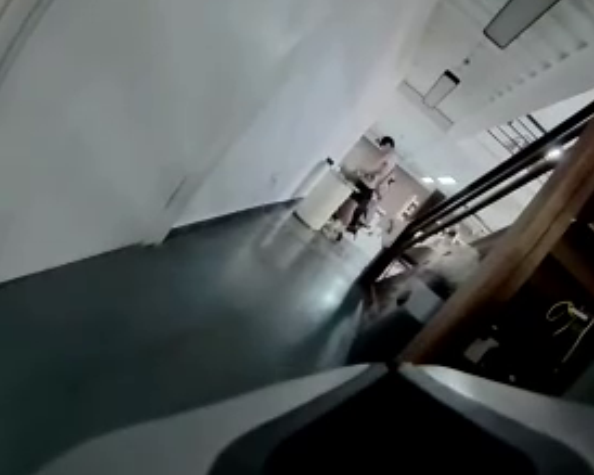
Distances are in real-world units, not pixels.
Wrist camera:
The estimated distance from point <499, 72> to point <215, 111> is 108.1 inches.
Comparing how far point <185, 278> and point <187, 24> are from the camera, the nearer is point <187, 24>.
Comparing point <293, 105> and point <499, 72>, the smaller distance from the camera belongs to point <293, 105>.
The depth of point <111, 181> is 36.8 inches.
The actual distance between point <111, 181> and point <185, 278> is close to 25.2 inches.
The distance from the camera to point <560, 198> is 41.0 inches.
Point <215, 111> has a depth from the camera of 44.3 inches.
